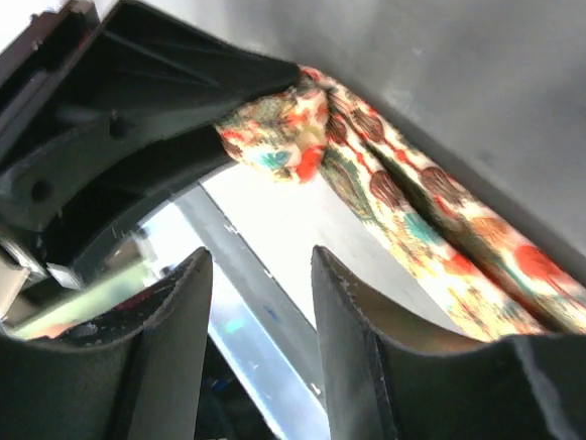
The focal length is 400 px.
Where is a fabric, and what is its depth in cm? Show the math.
Position in the image: (497, 286)
Edge pixels: (259, 99), (565, 330)
Apparent size = sqrt((565 - 259)**2 + (330 - 99)**2) = 383 px
True size ~ 12.9 cm
Distance from the camera = focal length * true size / apparent size = 400 * 12.9 / 383 = 13.5 cm
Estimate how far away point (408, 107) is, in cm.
13.6
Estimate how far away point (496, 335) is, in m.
0.138
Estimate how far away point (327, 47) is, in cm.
15.5
